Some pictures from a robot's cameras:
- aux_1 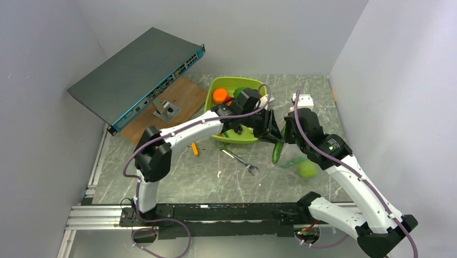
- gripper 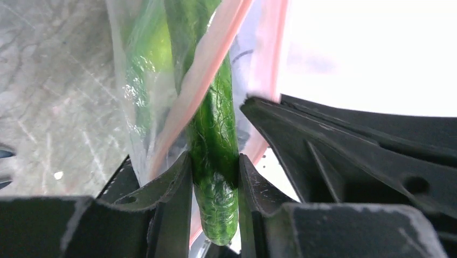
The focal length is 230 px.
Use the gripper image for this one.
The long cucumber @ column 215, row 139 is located 1.2 in from the end effector's fingertips.
